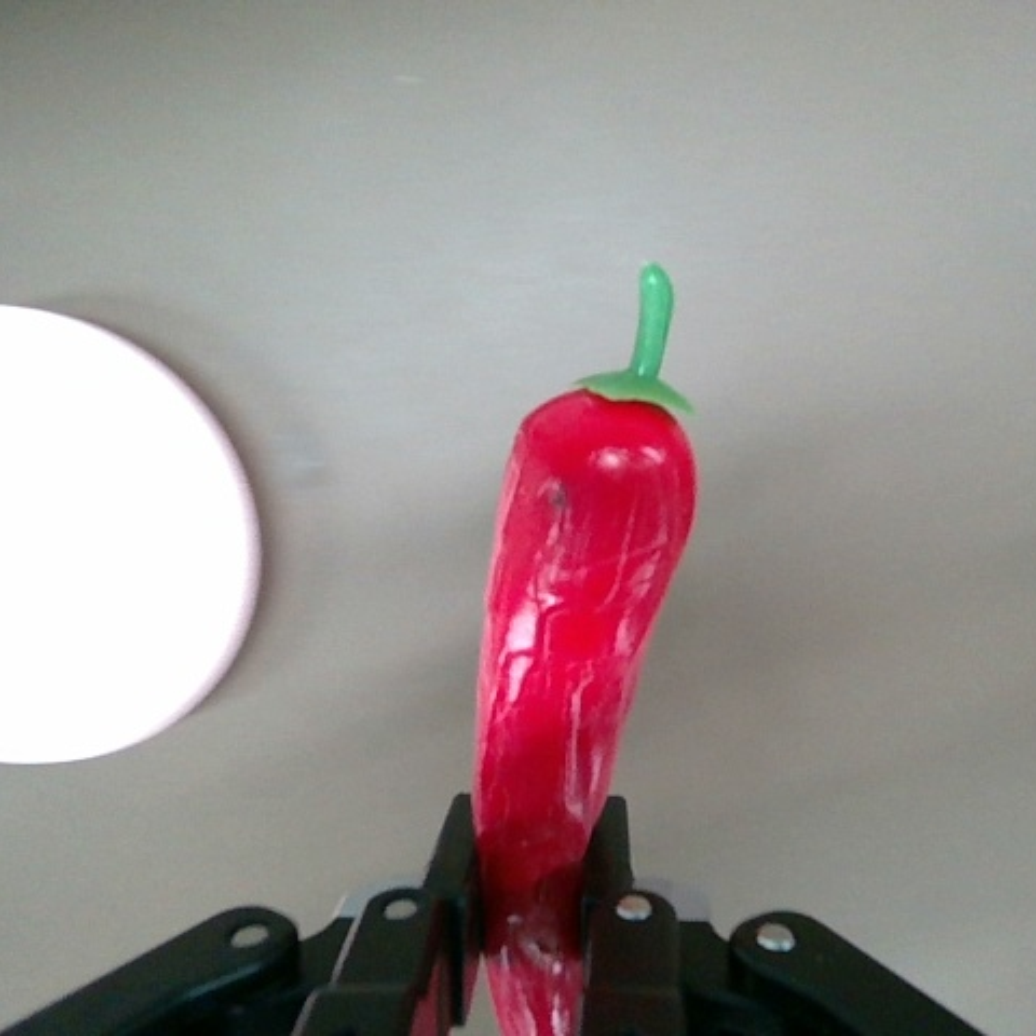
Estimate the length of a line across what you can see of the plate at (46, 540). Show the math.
True size ≈ 19.6 cm
Edge pixels: (77, 320), (77, 760)
Size in pixels = 760 - 320 = 440 px
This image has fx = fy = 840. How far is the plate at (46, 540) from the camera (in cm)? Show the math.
Distance = focal length · true size / size in pixels = 840 · 19.6 / 440 = 37.4 cm
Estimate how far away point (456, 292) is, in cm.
37.1
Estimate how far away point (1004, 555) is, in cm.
40.2
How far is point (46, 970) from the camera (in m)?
0.41
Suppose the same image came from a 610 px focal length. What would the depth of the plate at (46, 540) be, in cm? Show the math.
Distance = focal length · true size / size in pixels = 610 · 19.6 / 440 = 27.2 cm
